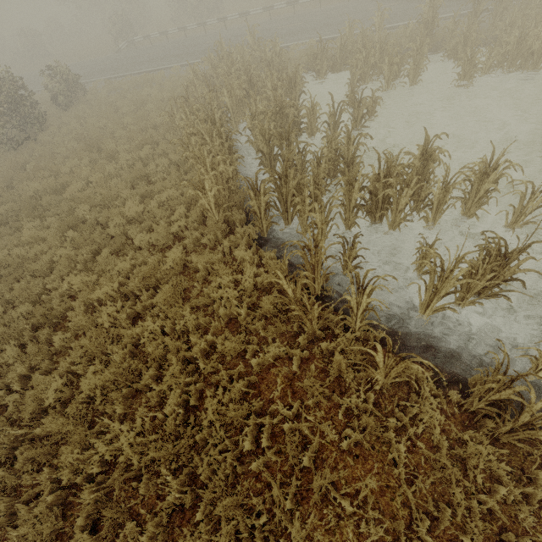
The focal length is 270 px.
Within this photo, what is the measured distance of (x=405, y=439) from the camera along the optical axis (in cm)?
390

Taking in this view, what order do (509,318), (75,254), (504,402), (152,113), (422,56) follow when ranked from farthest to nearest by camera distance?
(152,113)
(422,56)
(75,254)
(509,318)
(504,402)

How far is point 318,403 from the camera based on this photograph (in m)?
4.49

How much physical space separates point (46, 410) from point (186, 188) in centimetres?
659

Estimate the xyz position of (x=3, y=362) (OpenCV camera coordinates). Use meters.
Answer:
(-5.92, 2.02, 6.00)

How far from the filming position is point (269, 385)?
463 centimetres

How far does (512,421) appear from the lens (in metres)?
3.31

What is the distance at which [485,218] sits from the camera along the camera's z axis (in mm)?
6586

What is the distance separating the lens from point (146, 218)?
841 cm

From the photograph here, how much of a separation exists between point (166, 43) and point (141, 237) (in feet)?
86.2

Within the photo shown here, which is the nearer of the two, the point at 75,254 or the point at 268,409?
the point at 268,409

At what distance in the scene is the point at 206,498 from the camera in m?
3.87

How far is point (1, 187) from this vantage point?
11688mm

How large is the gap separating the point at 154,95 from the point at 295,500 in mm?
18208

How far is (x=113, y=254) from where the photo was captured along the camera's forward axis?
8.06m

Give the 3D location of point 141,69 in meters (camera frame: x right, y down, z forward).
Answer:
(-9.77, -15.17, 20.36)

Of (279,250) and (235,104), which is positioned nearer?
(279,250)

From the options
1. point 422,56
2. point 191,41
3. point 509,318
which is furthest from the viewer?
point 191,41

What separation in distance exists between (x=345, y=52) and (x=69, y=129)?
581 inches

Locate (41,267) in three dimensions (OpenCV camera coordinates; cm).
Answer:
(-650, -11, 769)

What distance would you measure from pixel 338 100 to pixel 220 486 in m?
14.2

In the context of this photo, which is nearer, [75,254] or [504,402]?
[504,402]

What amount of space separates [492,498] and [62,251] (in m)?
10.3
